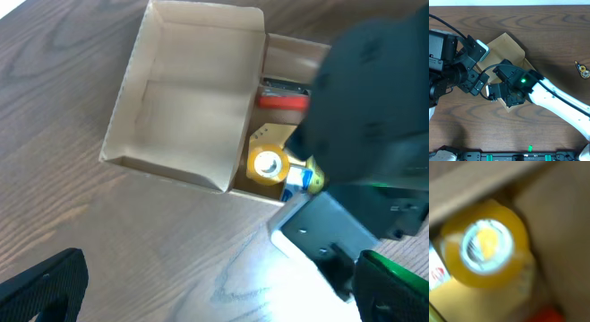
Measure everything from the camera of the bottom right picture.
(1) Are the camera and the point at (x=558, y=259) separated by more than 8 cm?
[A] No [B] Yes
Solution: [B] Yes
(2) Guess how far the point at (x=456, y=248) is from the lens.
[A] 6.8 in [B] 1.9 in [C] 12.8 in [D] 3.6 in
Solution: [A] 6.8 in
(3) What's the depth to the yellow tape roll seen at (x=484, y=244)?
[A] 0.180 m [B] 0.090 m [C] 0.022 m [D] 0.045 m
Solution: [A] 0.180 m
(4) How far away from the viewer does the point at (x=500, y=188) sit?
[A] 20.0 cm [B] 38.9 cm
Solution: [A] 20.0 cm
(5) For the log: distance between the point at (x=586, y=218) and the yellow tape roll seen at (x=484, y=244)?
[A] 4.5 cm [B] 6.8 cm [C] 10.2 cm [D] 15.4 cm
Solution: [B] 6.8 cm
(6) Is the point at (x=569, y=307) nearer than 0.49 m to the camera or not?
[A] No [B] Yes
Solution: [B] Yes
